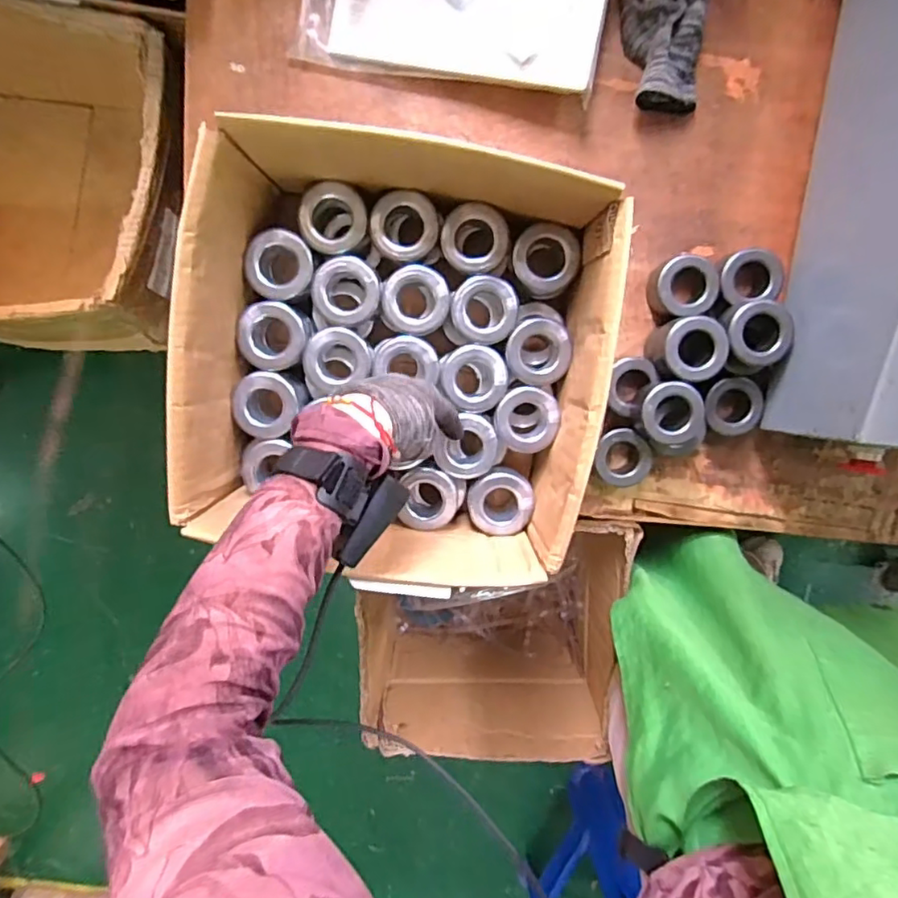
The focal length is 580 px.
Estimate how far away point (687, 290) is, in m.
0.568
